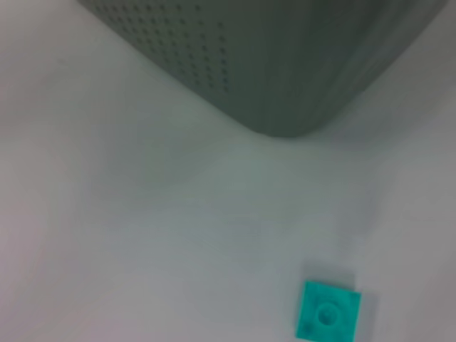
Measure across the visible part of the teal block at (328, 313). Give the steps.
Actual size ≈ 3.5 cm
Opposite edges: (298, 308), (357, 319)
Apparent size = √((357 - 298)² + (319 - 308)²) = 60 px
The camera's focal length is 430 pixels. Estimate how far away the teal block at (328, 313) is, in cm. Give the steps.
Distance from the camera = focal length × actual size / apparent size = 430 × 3.5 / 60 = 25.1 cm
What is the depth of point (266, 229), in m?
0.271
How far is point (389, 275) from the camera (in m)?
0.264
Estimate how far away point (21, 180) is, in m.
0.281
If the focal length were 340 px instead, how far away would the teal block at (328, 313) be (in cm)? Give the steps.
Distance from the camera = focal length × actual size / apparent size = 340 × 3.5 / 60 = 19.8 cm
